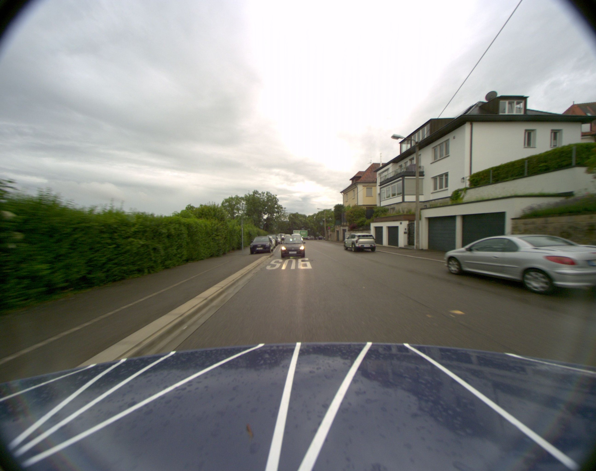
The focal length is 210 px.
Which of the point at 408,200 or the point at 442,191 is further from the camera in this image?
the point at 408,200

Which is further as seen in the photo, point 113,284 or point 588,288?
point 113,284

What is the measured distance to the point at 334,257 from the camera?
14571 millimetres

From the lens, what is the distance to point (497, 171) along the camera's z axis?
1346 cm

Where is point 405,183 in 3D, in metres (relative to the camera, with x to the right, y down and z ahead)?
(12.04, -6.20, 23.80)

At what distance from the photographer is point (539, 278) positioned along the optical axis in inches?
189

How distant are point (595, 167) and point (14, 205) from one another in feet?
59.2

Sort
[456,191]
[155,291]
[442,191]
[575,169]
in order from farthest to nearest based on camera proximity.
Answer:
[442,191]
[456,191]
[575,169]
[155,291]

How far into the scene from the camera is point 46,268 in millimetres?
4659

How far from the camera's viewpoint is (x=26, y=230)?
429cm

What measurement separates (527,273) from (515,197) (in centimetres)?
736

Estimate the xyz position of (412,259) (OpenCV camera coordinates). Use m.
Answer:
(6.90, 1.29, 12.73)

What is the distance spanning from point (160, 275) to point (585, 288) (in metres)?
12.1

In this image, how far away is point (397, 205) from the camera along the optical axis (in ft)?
82.5

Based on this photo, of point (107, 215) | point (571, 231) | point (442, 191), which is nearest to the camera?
point (107, 215)

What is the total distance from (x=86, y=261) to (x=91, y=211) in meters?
1.55

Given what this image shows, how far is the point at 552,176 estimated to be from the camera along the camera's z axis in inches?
405

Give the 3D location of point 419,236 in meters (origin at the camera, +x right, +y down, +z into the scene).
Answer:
(9.00, -0.07, 15.65)

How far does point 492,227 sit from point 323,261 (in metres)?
8.99

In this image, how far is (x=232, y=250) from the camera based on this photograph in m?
21.4

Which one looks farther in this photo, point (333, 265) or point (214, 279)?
point (333, 265)

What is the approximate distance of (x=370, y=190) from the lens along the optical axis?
1715 inches

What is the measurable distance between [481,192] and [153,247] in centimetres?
1908
